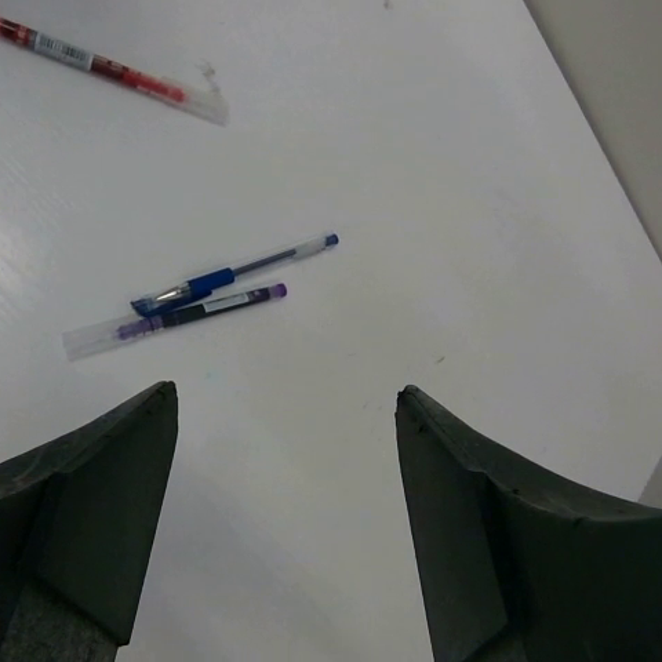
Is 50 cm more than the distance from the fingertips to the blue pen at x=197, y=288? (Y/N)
Y

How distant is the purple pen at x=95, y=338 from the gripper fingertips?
approx 19.9 cm

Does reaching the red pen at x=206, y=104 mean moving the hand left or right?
For the red pen at x=206, y=104, it's left.

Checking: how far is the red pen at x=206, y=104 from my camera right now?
34.5 cm.

